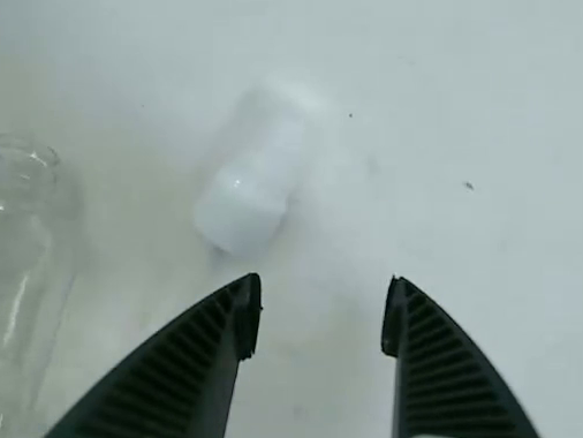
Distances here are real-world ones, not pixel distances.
Measure the point at x=296, y=365 to the point at x=1, y=42, straight line. -> 5.3 in
From where this photo was taken, how far away is the point at x=449, y=115? -> 5.9 in
Distance, the point at x=146, y=353 to the point at x=543, y=112? -> 4.9 in
Estimate, in the real 3D scene, the distance from the point at x=319, y=311 to the point at x=469, y=31. -> 3.8 in
Of the point at x=469, y=31 and the point at x=319, y=311, which is a longer way from the camera? -> the point at x=319, y=311
Which sits closer to the camera, the point at x=1, y=42 or the point at x=296, y=365, in this frame? -> the point at x=1, y=42
Does the camera see the point at x=543, y=112 from a shorter distance than the point at x=146, y=353? -> no
